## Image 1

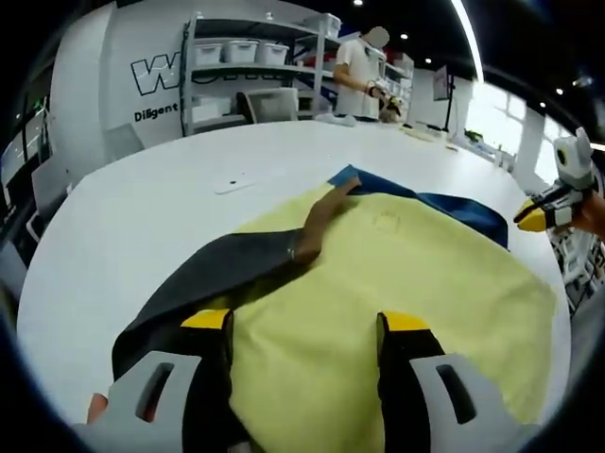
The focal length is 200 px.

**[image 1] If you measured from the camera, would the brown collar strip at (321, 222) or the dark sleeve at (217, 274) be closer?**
Should be the dark sleeve.

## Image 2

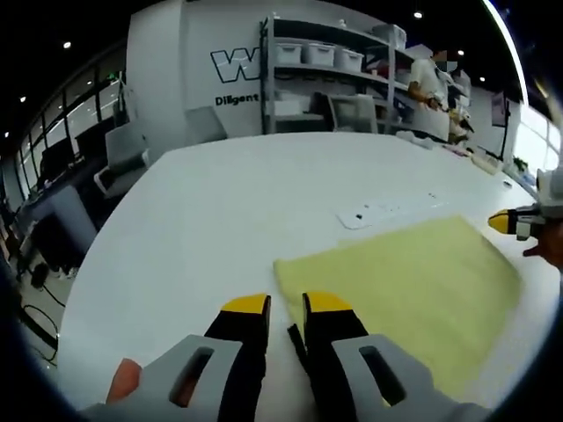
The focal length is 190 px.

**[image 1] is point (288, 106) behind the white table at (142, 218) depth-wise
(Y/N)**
Y.

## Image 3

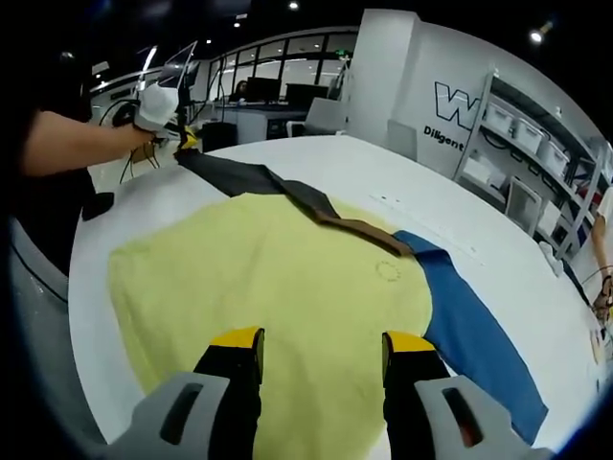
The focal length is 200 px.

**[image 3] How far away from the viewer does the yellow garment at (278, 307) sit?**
Somewhere near 17.9 cm.

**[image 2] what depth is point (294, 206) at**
Its depth is about 29.1 cm.

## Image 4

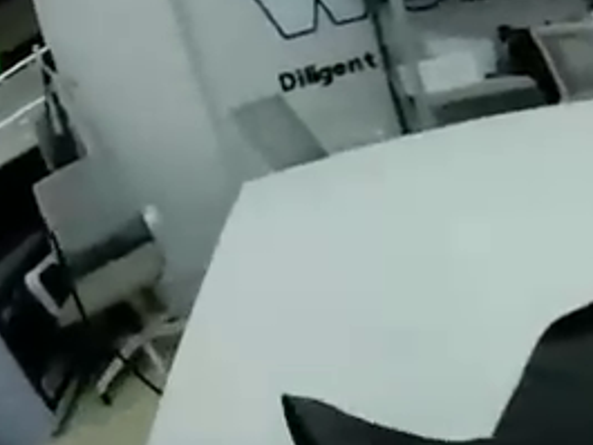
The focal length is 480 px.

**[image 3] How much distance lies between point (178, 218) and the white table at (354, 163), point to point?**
It's about 49.8 cm.

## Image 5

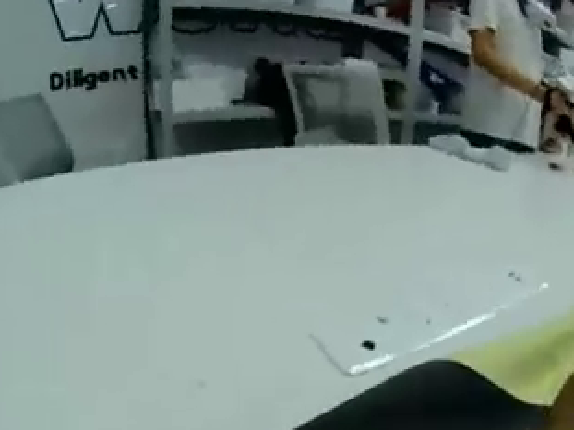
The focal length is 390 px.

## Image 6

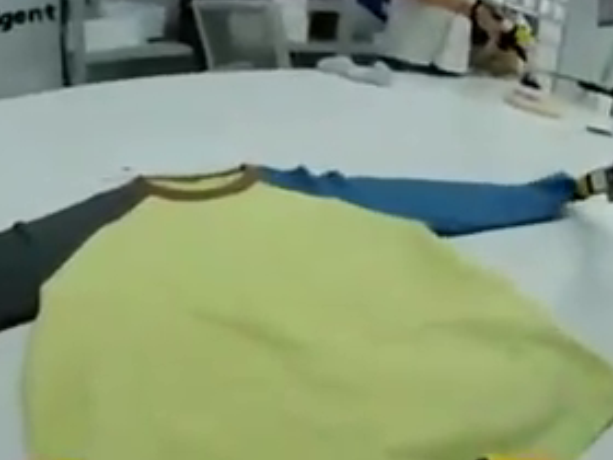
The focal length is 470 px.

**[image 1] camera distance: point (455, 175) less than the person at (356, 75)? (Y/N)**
Y.

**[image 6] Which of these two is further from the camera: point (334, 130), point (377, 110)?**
Probably point (377, 110).

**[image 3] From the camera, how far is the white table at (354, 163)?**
Roughly 57.6 cm.

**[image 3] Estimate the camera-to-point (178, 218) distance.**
Its depth is about 25.1 cm.

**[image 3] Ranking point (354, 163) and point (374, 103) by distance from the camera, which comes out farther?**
That would be point (374, 103).

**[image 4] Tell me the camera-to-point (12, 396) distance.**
155.6 cm or so.

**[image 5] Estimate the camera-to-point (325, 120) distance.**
Roughly 149.2 cm from the viewpoint.

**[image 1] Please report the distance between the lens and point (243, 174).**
Its depth is about 31.0 cm.

